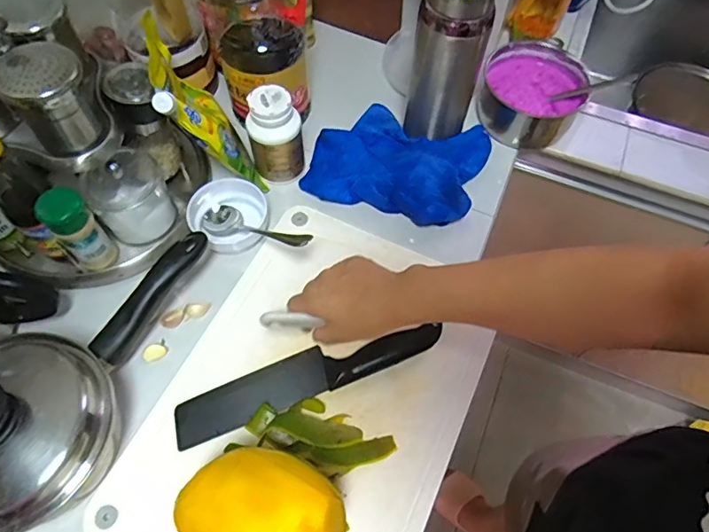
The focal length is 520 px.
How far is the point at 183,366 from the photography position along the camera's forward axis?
0.552 meters

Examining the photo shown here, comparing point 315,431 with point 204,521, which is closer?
point 204,521

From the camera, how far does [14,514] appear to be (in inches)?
16.33

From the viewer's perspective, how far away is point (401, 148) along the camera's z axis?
664 mm

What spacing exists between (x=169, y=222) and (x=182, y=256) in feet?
0.282

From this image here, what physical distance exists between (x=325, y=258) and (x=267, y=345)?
0.396 ft

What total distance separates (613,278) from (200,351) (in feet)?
1.342

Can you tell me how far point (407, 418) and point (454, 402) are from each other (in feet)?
0.174

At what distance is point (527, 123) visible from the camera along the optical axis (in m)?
0.644

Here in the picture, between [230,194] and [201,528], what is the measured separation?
1.229ft

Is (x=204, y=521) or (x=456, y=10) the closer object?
(x=204, y=521)

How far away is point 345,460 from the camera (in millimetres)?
490

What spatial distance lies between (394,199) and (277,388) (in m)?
0.258

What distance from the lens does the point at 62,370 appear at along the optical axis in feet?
1.504

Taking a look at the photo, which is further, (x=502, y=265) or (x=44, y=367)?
(x=44, y=367)

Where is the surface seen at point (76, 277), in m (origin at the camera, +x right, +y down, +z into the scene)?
(-0.307, 0.013, 0.584)

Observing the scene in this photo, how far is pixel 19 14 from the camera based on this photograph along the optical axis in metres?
0.481

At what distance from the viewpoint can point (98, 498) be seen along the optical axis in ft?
1.583

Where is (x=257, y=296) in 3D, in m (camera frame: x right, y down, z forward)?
(-0.109, 0.034, 0.586)

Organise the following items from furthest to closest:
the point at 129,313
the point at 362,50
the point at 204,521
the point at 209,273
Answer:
the point at 362,50 > the point at 209,273 > the point at 129,313 > the point at 204,521

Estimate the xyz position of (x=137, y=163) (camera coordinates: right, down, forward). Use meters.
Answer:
(-0.229, -0.108, 0.553)

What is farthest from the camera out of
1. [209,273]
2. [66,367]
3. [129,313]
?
[209,273]

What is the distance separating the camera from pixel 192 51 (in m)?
0.655
